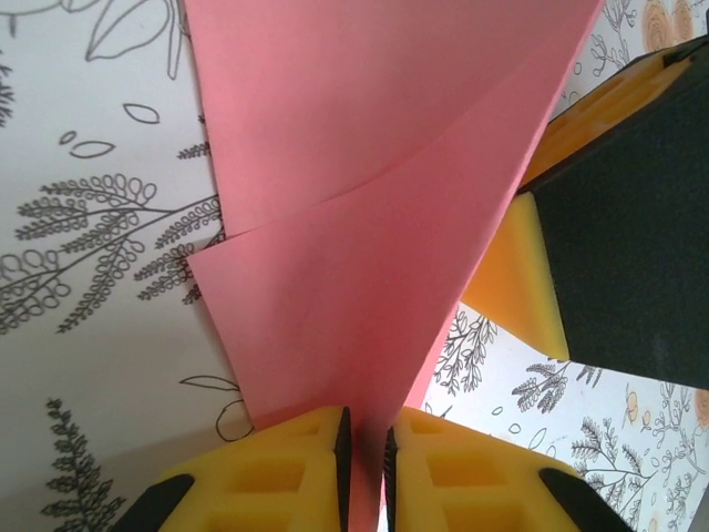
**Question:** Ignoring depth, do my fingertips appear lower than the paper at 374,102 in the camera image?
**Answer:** yes

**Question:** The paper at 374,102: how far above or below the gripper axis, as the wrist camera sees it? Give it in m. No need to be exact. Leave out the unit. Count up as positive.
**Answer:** 0.06

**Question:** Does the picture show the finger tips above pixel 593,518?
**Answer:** yes

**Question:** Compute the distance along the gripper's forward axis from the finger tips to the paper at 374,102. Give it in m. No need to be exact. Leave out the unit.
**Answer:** 0.03

